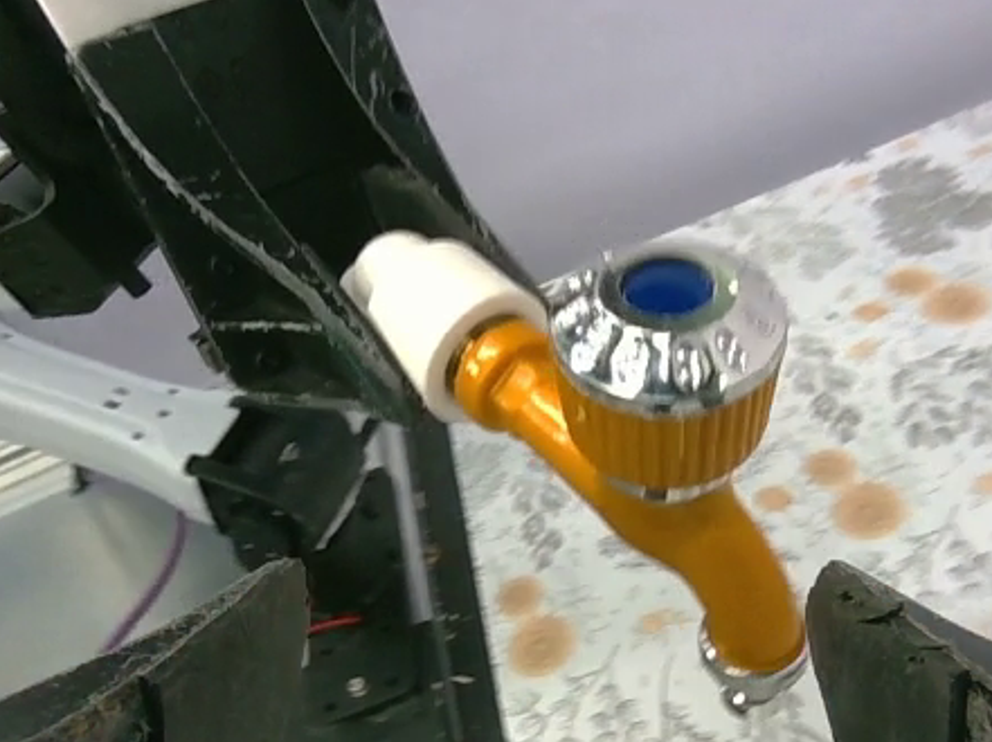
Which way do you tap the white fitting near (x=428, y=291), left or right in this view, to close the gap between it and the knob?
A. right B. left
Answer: A.
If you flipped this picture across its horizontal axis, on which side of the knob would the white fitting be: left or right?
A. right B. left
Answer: B.
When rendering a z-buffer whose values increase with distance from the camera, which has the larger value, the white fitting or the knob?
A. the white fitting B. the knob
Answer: A.
